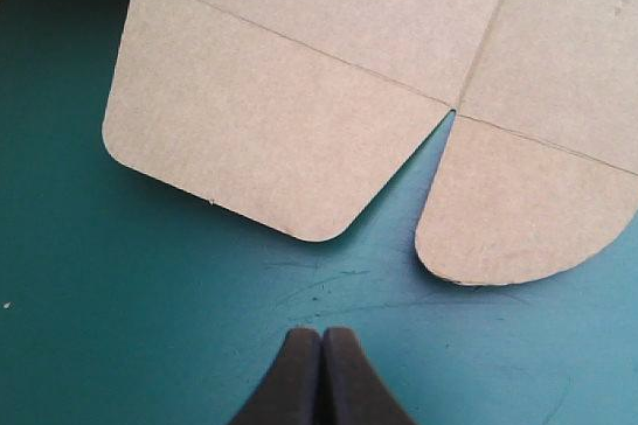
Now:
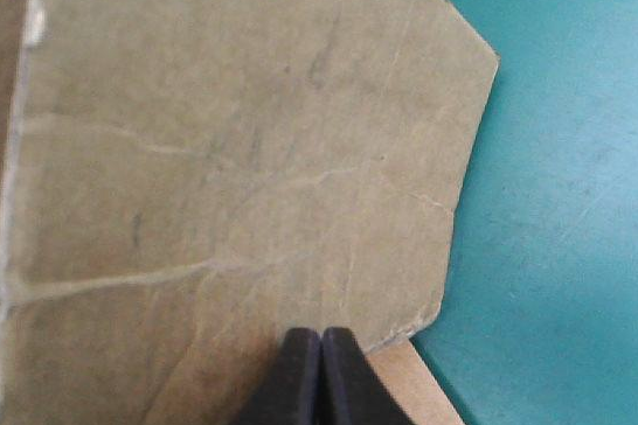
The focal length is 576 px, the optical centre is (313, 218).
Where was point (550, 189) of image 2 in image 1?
out of view
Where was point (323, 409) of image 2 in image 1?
on the gripper
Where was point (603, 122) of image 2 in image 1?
out of view
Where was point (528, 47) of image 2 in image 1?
out of view
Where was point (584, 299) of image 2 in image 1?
out of view
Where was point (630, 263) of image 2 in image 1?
out of view
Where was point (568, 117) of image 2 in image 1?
out of view
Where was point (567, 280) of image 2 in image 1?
out of view
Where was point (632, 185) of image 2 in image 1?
out of view
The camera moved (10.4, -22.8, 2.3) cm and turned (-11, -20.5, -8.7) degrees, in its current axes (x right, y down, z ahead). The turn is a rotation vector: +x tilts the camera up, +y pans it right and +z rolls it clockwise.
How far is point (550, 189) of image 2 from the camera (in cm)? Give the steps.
Same point in image 1: out of view, so can't triangulate
Depth by eye ≈ 21.5 cm
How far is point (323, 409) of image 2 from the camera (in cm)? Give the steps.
Same point in image 1: it moves with the camera, so can't triangulate
Depth by eye ≈ 10.1 cm
